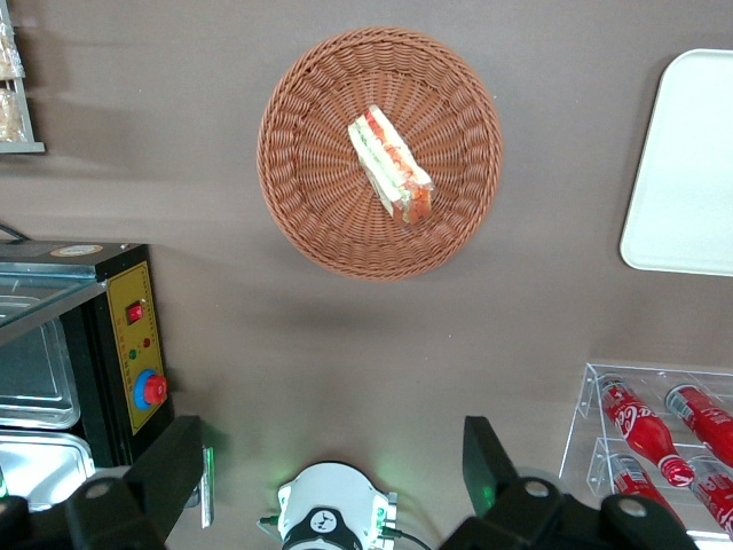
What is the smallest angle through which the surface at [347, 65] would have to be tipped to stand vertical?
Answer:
34°.
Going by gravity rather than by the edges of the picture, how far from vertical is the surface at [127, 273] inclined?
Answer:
3°.
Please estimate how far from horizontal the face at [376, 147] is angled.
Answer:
48°.
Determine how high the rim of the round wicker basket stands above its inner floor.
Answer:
4.5 cm.
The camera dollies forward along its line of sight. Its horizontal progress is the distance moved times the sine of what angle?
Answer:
18°.
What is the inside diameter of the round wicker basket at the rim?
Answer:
27.5 cm.
